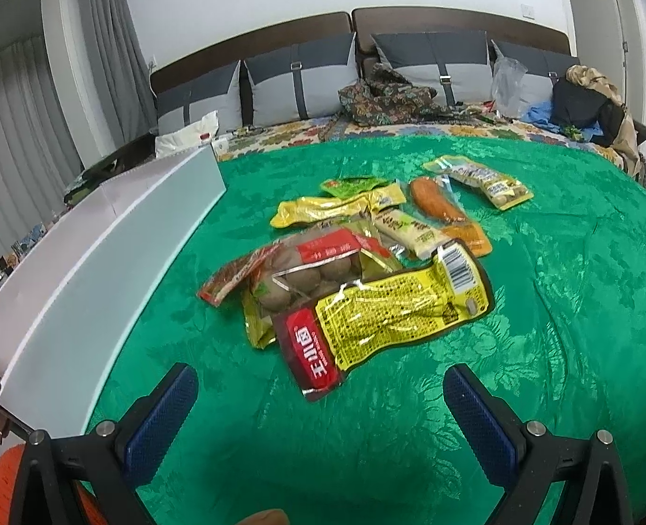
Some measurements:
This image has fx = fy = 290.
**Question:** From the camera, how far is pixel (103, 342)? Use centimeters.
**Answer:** 22 cm

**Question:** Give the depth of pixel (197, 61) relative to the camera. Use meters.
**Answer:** 1.30 m

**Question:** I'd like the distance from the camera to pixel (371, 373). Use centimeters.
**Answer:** 19 cm

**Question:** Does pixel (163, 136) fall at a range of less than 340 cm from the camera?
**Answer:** yes

